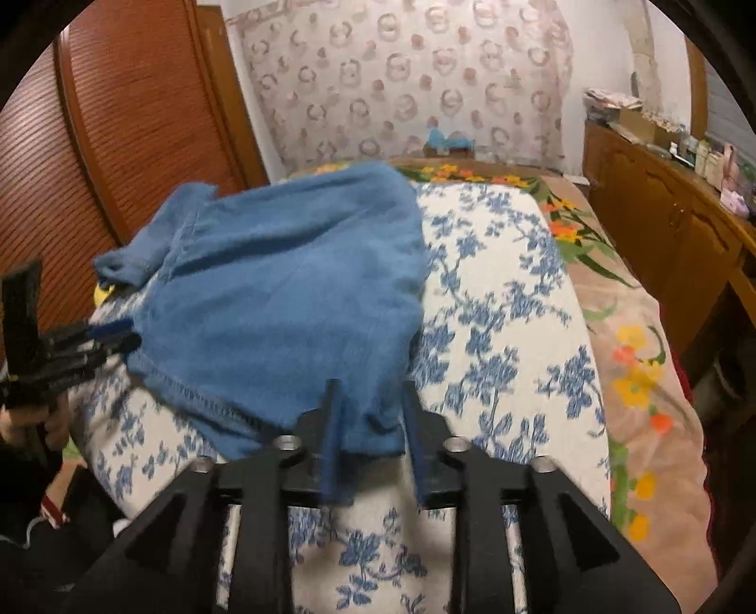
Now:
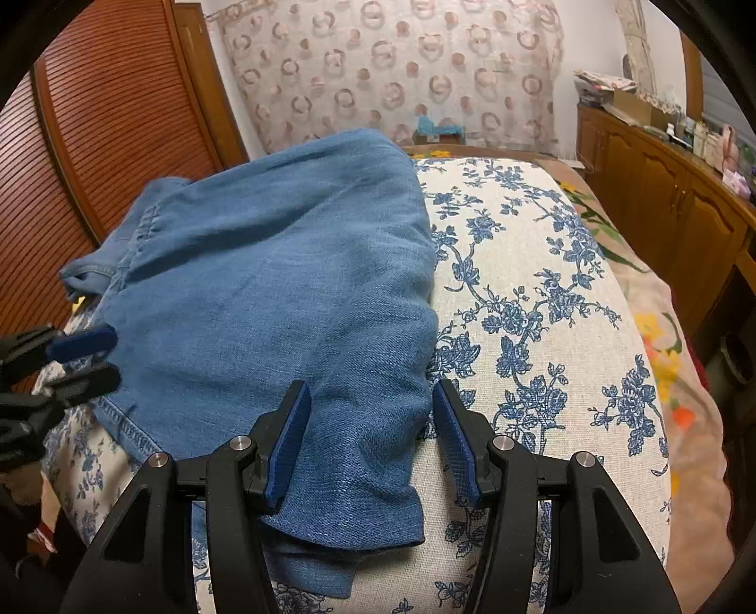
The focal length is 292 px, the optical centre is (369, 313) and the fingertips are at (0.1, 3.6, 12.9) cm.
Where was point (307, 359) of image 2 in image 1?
[330, 346]
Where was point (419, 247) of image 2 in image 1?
[416, 261]
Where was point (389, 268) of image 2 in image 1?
[391, 276]
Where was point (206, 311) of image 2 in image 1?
[252, 301]
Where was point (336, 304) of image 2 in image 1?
[352, 303]
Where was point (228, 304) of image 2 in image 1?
[270, 298]
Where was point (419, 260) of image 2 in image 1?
[415, 270]
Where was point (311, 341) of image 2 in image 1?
[333, 332]
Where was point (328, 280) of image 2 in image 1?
[346, 283]
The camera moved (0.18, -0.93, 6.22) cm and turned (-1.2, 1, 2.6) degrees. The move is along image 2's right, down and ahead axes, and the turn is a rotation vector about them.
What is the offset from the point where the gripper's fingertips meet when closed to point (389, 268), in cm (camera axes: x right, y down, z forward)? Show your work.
Same point in image 1: (391, 276)
Lens distortion: small
Without the rotation = (391, 276) rotated by (1.2, -1, -2.6) degrees = (384, 269)
Shift in x = 384 - 389 = -5 px, too small to triangulate
Estimated depth ~ 13.8 cm
Right of the camera = (x - centre x) * depth / focal length = (389 - 369) * 13.8 / 292 = 0.9 cm
Down from the camera = (y - centre y) * depth / focal length = (268 - 313) * 13.8 / 292 = -2.1 cm
Offset = (right, down, depth) - fingertips = (0.9, -2.1, 13.8) - (0.1, 3.6, 12.9) = (0.8, -5.7, 0.9) cm
Between the fingers? no
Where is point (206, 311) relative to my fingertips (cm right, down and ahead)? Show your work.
Same point in image 1: (252, 301)
Lens distortion: too large to triangulate
Estimated depth ~ 15.6 cm
Right of the camera ~ -9.8 cm
Down from the camera ~ -0.1 cm
Offset = (right, down, depth) - fingertips = (-9.8, -0.1, 15.6) - (0.1, 3.6, 12.9) = (-9.9, -3.7, 2.7) cm
Between the fingers? no
